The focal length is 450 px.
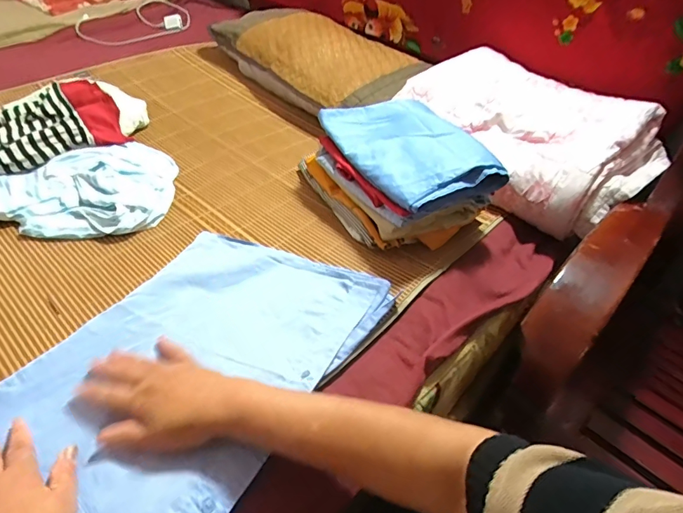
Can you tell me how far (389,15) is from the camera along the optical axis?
3.722 ft

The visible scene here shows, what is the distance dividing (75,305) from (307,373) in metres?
0.313

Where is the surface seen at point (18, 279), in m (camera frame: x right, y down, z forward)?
(-0.424, 0.030, 0.588)

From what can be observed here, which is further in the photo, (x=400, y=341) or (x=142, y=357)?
(x=400, y=341)

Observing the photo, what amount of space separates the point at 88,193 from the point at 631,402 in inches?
34.92

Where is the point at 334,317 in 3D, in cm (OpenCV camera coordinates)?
(-0.9, 7.9, 57.8)

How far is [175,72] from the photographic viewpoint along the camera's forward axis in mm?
1089

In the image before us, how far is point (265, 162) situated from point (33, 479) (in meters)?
0.618

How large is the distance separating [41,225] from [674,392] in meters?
0.984

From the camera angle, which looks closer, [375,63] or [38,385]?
[38,385]

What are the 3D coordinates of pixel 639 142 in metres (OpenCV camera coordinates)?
(0.517, -0.198, 0.776)

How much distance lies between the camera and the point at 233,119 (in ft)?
3.213

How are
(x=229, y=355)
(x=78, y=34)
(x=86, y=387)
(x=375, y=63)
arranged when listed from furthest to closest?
(x=78, y=34) → (x=375, y=63) → (x=229, y=355) → (x=86, y=387)

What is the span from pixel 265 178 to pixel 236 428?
51.8 centimetres

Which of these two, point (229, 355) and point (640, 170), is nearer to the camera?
point (229, 355)

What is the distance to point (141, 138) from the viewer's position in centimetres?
89.4

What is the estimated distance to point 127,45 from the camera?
4.122 feet

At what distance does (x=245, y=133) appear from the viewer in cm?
93.6

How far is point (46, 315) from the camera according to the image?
550 mm

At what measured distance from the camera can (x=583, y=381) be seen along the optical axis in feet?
2.199

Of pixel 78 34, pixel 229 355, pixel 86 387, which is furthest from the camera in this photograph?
pixel 78 34

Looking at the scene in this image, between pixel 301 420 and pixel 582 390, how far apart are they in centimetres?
47.6

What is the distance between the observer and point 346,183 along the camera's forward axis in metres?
0.713
